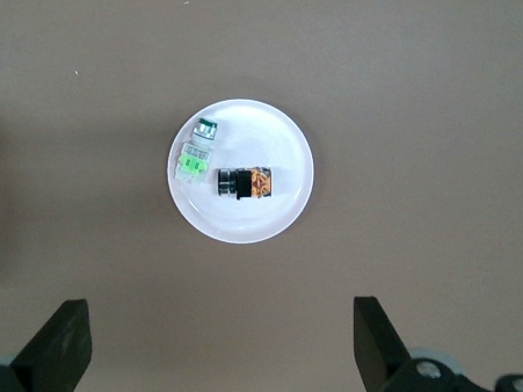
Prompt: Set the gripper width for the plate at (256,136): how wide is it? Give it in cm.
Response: Approximately 18.5 centimeters.

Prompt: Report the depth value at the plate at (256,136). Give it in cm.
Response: Approximately 57.4 centimeters.

